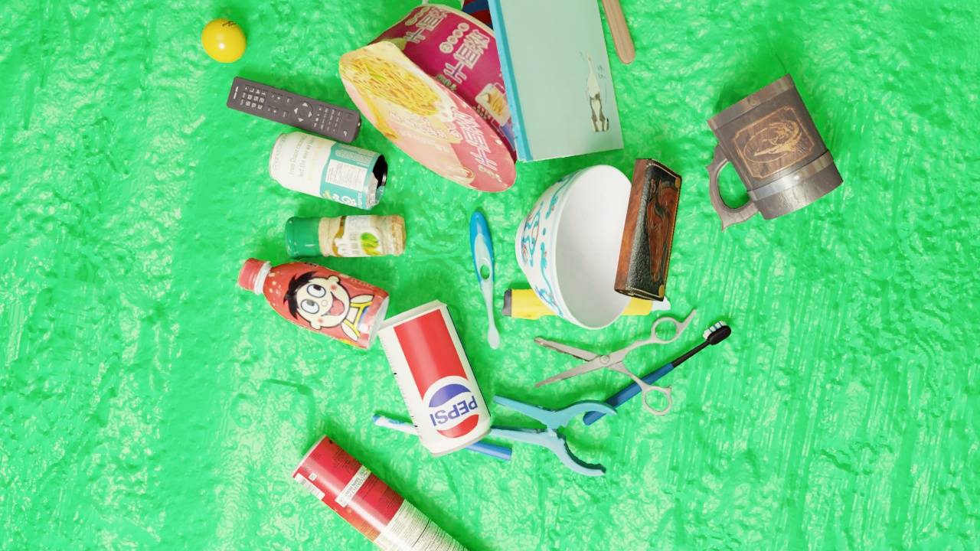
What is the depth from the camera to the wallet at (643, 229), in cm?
64.8
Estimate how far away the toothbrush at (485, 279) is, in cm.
68.5
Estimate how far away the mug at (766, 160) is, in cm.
64.8
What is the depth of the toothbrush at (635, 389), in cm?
68.1
